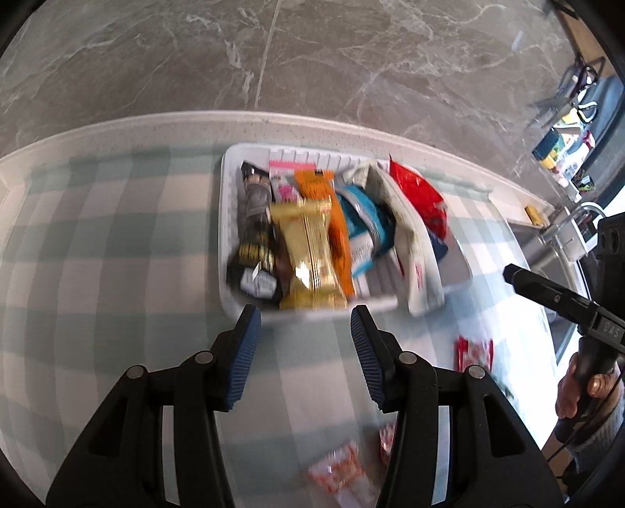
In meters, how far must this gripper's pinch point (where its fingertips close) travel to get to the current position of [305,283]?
0.048

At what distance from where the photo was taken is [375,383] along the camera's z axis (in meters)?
0.075

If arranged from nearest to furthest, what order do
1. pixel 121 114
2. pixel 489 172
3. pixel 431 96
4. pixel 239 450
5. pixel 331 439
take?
pixel 239 450, pixel 331 439, pixel 121 114, pixel 431 96, pixel 489 172

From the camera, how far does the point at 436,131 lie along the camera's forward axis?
303 mm

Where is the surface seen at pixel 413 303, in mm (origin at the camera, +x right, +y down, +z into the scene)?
(90, 43, 185)

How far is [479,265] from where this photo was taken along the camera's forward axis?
0.304 metres

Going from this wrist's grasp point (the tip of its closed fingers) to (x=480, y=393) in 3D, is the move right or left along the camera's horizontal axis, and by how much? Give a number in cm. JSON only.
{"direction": "right", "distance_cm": 5.5}

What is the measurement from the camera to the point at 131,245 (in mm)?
186

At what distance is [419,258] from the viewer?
19.4 cm

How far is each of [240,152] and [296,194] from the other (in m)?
0.095

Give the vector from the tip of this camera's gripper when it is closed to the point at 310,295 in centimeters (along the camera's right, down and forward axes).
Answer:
(0.4, -0.3, 4.8)

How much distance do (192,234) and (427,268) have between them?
217mm

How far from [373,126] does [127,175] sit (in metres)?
0.321

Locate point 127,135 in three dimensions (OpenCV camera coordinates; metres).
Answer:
(-0.209, -0.137, 0.204)

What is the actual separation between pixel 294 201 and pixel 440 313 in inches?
7.95

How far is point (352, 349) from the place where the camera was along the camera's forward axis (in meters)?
0.195

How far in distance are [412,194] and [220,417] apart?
29.4 centimetres

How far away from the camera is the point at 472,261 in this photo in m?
0.303

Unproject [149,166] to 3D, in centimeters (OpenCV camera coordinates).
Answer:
(-18.8, -10.3, 23.5)

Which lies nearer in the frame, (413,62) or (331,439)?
(331,439)

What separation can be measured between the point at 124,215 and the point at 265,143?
0.597 ft

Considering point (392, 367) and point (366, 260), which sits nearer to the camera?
point (392, 367)

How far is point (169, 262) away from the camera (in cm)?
19.1

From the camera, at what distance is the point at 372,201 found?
23.5 cm

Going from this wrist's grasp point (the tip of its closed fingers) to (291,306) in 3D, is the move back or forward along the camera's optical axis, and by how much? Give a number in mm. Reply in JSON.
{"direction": "forward", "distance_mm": 43}

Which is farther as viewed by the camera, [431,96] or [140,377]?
[431,96]

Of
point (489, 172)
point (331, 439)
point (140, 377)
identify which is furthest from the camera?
point (489, 172)
